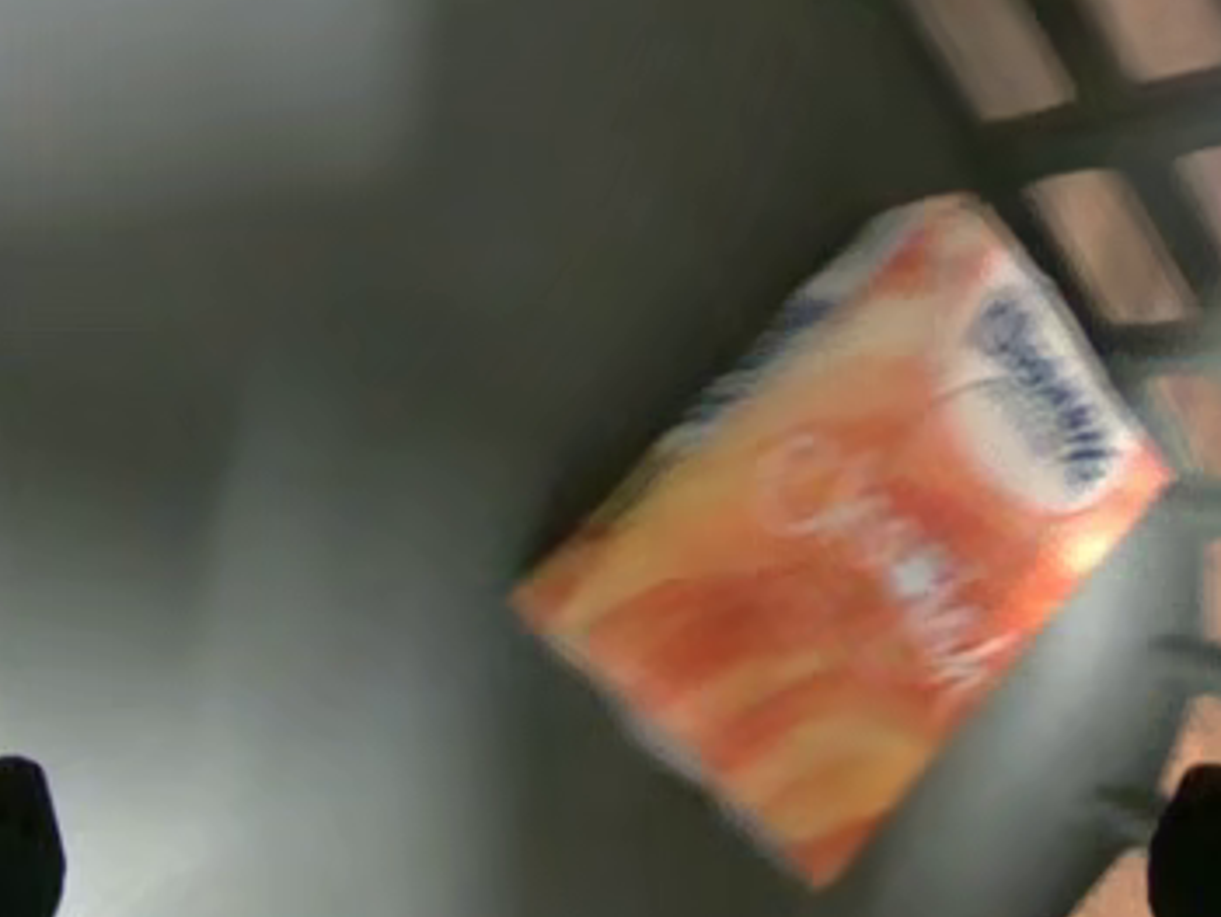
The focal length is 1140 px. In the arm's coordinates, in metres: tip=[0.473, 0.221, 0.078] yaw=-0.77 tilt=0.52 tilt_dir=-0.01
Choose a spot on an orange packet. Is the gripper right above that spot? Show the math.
Orange packet: pixel (856, 528)
Spot straight below the gripper: (425, 645)
Error right in the picture ≈ 0.046 m
Error up in the picture ≈ 0.018 m
Picture right, in the arm's axes = (cos(yaw), sin(yaw)) = (cos(-0.77), sin(-0.77)) = (0.718, -0.696)
Picture up, in the arm's axes = (-sin(yaw), cos(yaw)) = (0.696, 0.718)
Move = error right × picture right + error up × picture up = 0.046 × (0.718, -0.696) + 0.018 × (0.696, 0.718) = (0.046, -0.019) m
Goal = tip + move = (0.473, 0.221) + (0.046, -0.019) = (0.519, 0.202) m
Distance to move = √(0.046² + (-0.019)²) = 0.050 m
Lined up (within 0.02 m)? 0.050 ≥ 0.02, so no
